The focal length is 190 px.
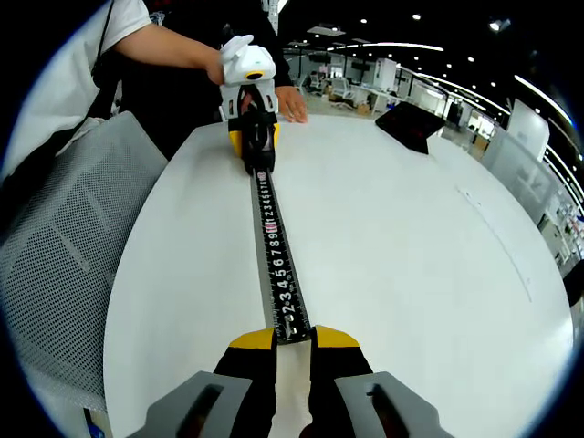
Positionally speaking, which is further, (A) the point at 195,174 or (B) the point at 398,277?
(A) the point at 195,174

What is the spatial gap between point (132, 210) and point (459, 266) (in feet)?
1.508

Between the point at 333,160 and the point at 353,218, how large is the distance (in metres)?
0.140

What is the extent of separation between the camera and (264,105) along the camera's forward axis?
27.1cm

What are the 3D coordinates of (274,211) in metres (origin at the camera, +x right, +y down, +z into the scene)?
(-0.022, -0.022, 0.202)

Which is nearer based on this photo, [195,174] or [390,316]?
[390,316]

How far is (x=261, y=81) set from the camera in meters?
0.242

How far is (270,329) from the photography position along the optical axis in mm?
100

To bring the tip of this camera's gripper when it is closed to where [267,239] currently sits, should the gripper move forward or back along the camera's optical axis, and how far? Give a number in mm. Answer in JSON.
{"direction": "forward", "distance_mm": 50}

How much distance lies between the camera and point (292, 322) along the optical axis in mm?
118

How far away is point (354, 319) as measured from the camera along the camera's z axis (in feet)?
0.441

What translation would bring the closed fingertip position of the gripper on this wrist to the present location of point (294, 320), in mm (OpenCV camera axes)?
(-4, -3, -7)

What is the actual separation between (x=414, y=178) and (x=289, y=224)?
248mm

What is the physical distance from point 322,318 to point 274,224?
100mm

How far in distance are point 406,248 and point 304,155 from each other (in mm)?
220

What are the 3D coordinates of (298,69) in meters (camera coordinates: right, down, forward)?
(0.114, -4.731, 4.138)

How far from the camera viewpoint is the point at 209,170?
0.273m

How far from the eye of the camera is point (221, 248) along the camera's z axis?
0.576 ft

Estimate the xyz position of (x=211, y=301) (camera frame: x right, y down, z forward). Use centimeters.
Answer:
(-6.8, 5.6, 14.0)

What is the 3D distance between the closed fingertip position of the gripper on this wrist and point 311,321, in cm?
1.3

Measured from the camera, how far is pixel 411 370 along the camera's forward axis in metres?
0.101

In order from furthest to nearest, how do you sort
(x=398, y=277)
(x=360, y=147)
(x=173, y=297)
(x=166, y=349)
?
(x=360, y=147) → (x=398, y=277) → (x=173, y=297) → (x=166, y=349)

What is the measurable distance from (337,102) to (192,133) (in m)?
4.411

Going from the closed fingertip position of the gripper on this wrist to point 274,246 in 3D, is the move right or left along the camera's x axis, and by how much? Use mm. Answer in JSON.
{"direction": "left", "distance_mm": 22}

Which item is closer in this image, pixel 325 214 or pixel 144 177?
pixel 325 214

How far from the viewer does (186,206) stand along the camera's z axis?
214mm

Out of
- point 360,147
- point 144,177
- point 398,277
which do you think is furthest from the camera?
point 360,147
